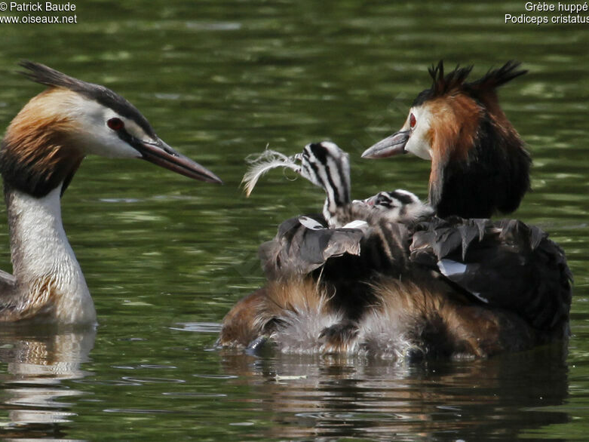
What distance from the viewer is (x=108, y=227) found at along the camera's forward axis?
21594 mm

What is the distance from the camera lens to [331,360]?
51.6ft

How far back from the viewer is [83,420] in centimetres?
1392

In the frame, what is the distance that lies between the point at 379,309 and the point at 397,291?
13 centimetres

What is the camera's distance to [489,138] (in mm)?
17625

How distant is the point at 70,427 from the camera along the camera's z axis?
13.8m

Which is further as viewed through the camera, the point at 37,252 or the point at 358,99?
the point at 358,99

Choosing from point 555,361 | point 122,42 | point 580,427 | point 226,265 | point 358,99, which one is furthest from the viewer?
point 122,42

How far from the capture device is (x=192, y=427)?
44.8 ft

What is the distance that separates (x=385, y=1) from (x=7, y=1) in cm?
478

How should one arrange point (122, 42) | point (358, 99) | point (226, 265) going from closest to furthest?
point (226, 265)
point (358, 99)
point (122, 42)

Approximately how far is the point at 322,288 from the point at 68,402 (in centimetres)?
188

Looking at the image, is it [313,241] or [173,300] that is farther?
[173,300]

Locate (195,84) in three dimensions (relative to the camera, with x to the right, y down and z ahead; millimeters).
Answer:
(-999, -1384, 30953)

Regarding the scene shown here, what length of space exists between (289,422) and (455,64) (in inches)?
714

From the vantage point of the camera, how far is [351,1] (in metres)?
38.8

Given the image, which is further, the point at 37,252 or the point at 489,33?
the point at 489,33

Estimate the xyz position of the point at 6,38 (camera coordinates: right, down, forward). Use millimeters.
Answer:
(-3318, -2107, 35250)

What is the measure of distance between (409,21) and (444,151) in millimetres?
18955

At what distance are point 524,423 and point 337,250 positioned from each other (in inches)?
65.4

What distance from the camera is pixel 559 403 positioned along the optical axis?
14.6m

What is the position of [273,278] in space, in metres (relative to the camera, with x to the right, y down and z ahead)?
(-0.11, 0.31, 16.31)

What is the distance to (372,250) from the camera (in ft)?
50.9
